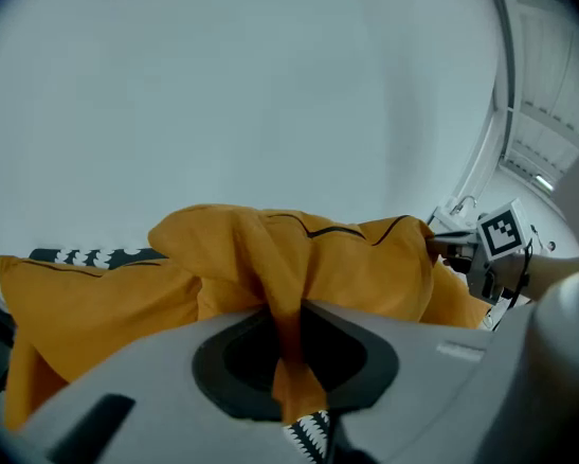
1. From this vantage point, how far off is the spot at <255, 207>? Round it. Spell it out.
fourteen inches
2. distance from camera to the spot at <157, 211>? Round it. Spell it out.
ten inches
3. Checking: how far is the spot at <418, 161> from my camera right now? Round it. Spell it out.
twenty inches
